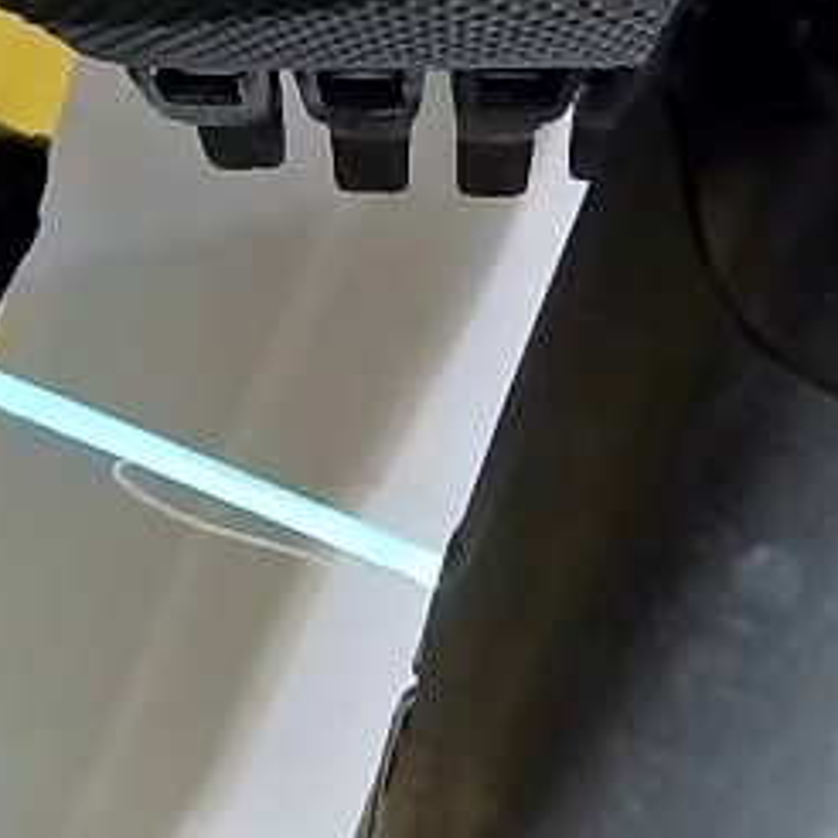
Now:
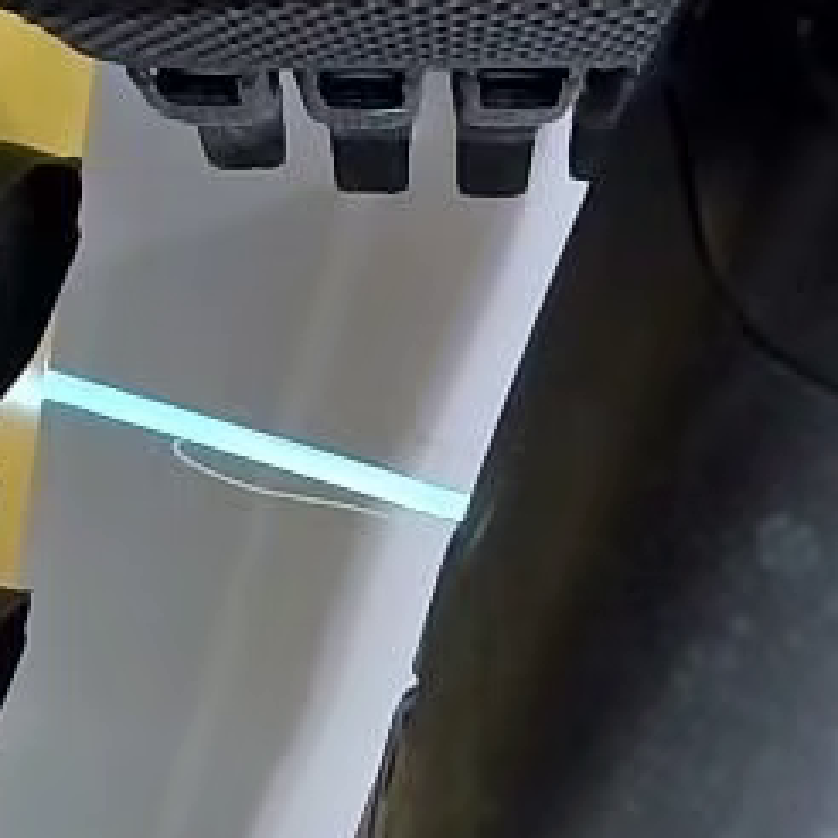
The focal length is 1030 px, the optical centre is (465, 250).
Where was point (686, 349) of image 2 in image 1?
on the gripper
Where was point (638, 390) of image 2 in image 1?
on the gripper
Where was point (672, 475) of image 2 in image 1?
on the gripper
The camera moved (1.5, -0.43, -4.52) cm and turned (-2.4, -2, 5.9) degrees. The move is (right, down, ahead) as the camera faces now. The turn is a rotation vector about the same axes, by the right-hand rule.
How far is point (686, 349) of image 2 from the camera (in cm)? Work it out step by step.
In image 1: it moves with the camera, so can't triangulate
Estimated depth ~ 6.4 cm
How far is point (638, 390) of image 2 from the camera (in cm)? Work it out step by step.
In image 1: it moves with the camera, so can't triangulate
Estimated depth ~ 6.8 cm
